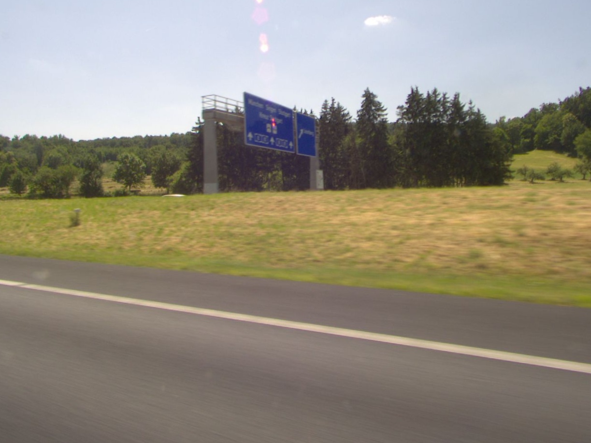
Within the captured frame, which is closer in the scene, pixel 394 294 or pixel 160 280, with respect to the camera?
pixel 394 294

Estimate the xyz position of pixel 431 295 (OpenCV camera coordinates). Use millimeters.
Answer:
(2315, 1215, 8243)

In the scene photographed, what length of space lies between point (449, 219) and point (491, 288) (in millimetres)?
6848

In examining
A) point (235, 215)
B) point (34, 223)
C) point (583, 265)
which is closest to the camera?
point (583, 265)

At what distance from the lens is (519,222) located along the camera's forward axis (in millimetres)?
13385

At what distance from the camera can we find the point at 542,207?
15468 millimetres

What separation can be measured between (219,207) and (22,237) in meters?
8.90

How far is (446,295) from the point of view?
28.1ft

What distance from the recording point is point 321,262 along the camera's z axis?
13382mm

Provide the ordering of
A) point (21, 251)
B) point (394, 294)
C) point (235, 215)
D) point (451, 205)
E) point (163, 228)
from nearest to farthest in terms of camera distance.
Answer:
point (394, 294)
point (21, 251)
point (451, 205)
point (163, 228)
point (235, 215)

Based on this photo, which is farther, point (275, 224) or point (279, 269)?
point (275, 224)

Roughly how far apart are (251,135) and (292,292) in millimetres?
30564

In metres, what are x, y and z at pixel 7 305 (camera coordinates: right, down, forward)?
(-4.41, 1.24, 7.15)

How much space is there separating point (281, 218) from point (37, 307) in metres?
12.2

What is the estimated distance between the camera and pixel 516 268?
11.1m

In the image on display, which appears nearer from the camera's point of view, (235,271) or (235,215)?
(235,271)

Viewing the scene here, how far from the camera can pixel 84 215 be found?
23.8 m

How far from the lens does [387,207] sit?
18272mm

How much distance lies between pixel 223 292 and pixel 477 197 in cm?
1279

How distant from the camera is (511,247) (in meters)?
12.1

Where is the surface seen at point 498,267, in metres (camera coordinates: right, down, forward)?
(4.71, 1.03, 11.24)

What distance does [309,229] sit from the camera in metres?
16.2

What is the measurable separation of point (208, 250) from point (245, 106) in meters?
23.6
